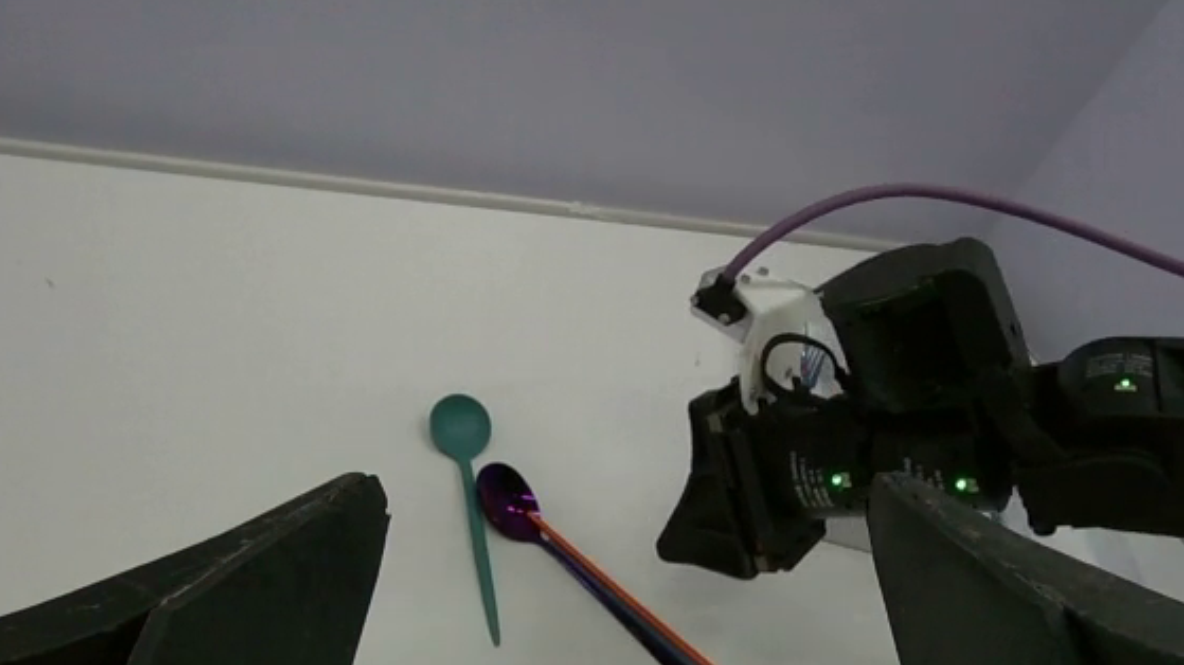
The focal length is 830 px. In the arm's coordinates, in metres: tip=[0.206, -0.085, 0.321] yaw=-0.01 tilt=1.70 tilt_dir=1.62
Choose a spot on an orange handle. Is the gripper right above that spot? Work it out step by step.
Orange handle: pixel (572, 553)
Spot straight below the gripper: below the picture
Gap right in the picture ≈ 0.061 m
Gap up in the picture ≈ 0.212 m
Picture right, in the arm's axes = (cos(yaw), sin(yaw)) = (cos(-0.01), sin(-0.01)) = (1.000, -0.010)
Picture up, in the arm's axes = (-sin(yaw), cos(yaw)) = (0.010, 1.000)
Move = gap right × picture right + gap up × picture up = 0.061 × (1.000, -0.010) + 0.212 × (0.010, 1.000) = (0.063, 0.211) m
New position = tip + move = (0.206, -0.085) + (0.063, 0.211) = (0.269, 0.126) m
Length of the move = √(0.063² + 0.211²) = 0.220 m
Lined up (within 0.02 m)? 0.220 ≥ 0.02, so no
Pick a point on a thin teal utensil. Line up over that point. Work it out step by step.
Thin teal utensil: pixel (460, 422)
Spot straight below the gripper: below the picture
Gap right in the picture ≈ -0.024 m
Gap up in the picture ≈ 0.290 m
Picture right, in the arm's axes = (cos(yaw), sin(yaw)) = (cos(-0.01), sin(-0.01)) = (1.000, -0.010)
Picture up, in the arm's axes = (-sin(yaw), cos(yaw)) = (0.010, 1.000)
Move = gap right × picture right + gap up × picture up = -0.024 × (1.000, -0.010) + 0.290 × (0.010, 1.000) = (-0.021, 0.290) m
New position = tip + move = (0.206, -0.085) + (-0.021, 0.290) = (0.185, 0.205) m
Length of the move = √((-0.021)² + 0.290²) = 0.291 m
Already lined up (within 0.02 m)? 0.291 ≥ 0.02, so no
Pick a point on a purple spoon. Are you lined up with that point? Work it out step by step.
Purple spoon: pixel (507, 496)
Spot straight below the gripper: below the picture
Gap right in the picture ≈ 0.014 m
Gap up in the picture ≈ 0.236 m
Picture right, in the arm's axes = (cos(yaw), sin(yaw)) = (cos(-0.01), sin(-0.01)) = (1.000, -0.010)
Picture up, in the arm's axes = (-sin(yaw), cos(yaw)) = (0.010, 1.000)
Move = gap right × picture right + gap up × picture up = 0.014 × (1.000, -0.010) + 0.236 × (0.010, 1.000) = (0.016, 0.236) m
New position = tip + move = (0.206, -0.085) + (0.016, 0.236) = (0.222, 0.151) m
Length of the move = √(0.016² + 0.236²) = 0.237 m
Lined up (within 0.02 m)? 0.237 ≥ 0.02, so no
